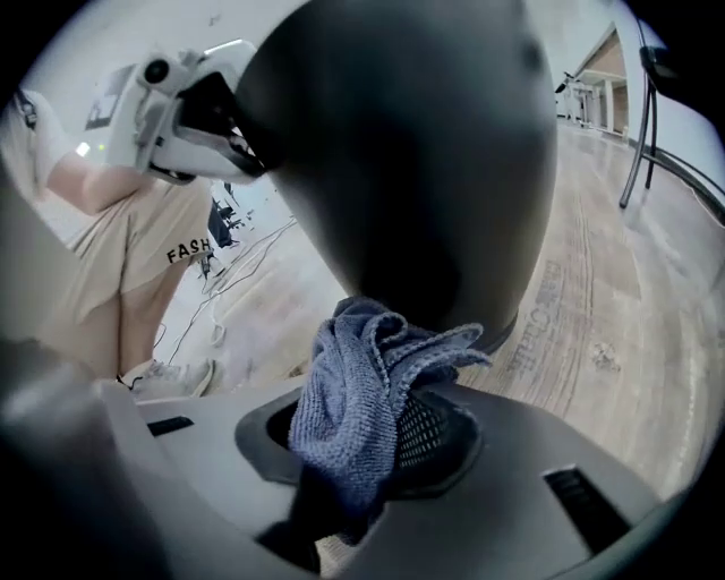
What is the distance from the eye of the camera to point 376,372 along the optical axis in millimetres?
73

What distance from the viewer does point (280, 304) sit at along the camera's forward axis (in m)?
0.388

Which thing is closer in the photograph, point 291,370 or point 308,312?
point 291,370

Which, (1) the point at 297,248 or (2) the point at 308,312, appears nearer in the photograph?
(2) the point at 308,312

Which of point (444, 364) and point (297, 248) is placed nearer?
point (444, 364)

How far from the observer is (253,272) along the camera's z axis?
0.616m

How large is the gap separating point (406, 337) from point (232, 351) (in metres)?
0.434

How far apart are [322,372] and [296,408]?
0.068ft

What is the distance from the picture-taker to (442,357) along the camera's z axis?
7.7 cm

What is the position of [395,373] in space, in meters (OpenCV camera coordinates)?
(0.016, 0.041, 0.075)

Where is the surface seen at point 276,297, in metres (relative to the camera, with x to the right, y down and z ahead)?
(-0.217, 0.028, 0.416)

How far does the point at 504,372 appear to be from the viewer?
138 mm

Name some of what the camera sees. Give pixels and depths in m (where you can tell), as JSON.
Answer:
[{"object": "bin", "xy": [419, 148]}, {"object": "blue-grey cloth", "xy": [356, 397], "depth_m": 0.061}]

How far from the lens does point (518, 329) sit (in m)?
0.157

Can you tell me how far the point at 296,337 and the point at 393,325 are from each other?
0.820 feet

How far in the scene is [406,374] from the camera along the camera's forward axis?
0.236 feet

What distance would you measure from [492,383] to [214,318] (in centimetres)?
76.7

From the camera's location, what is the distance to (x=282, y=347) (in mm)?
290
